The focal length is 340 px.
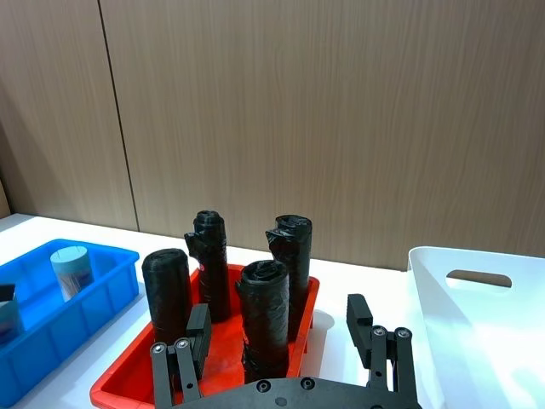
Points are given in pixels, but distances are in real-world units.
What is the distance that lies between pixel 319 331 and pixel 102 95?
1.971 feet

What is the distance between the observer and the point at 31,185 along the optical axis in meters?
0.820

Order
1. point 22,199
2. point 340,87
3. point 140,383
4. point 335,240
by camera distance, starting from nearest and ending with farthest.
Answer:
point 140,383
point 340,87
point 335,240
point 22,199

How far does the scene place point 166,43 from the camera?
1.938 ft

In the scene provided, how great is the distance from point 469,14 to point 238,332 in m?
0.532

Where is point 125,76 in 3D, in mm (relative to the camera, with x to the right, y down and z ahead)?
(-278, -246, 637)

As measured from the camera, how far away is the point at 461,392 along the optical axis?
0.376 metres

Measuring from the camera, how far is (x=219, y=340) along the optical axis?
44.9 centimetres

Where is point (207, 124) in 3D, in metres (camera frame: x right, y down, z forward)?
(-0.118, -0.149, 0.623)

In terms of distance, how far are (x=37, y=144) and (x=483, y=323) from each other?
93.6cm

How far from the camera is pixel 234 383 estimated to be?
386mm

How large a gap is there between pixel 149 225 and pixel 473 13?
2.277ft

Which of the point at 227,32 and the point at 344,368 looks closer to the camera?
the point at 344,368

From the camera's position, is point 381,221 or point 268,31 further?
point 381,221

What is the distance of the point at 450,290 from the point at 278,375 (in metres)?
0.274

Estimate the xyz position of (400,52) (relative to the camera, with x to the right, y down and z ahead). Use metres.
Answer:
(0.190, -0.223, 0.486)

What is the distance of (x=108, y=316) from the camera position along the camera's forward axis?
1.591 ft

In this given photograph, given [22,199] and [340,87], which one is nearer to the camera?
[340,87]

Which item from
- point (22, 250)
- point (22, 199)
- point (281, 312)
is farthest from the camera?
point (22, 199)

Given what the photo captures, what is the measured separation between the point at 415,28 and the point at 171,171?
495 millimetres

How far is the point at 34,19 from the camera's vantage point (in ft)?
2.134

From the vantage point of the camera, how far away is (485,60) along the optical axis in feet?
1.500

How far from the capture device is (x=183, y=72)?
60.0cm
